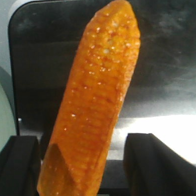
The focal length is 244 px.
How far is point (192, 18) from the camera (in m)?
0.17
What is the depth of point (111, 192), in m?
0.20
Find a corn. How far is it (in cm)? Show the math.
Position in the image: (97, 102)
Endpoints: (63, 97), (118, 114)
Size in the image = sqrt((118 - 63)^2 + (114 - 97)^2) = 58 px
Physical size ≈ 3.4 cm
Distance from the camera = focal length * physical size / size in the image = 244 * 3.4 / 58 = 14.3 cm
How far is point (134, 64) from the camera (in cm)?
14.2
